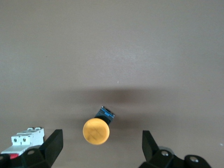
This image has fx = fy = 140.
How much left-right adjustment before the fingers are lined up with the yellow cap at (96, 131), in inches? left 0.5in
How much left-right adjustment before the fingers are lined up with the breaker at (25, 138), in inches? left 5.8in
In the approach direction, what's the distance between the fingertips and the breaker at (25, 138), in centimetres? 7.3cm
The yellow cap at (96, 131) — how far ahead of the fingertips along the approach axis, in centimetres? 2.9cm
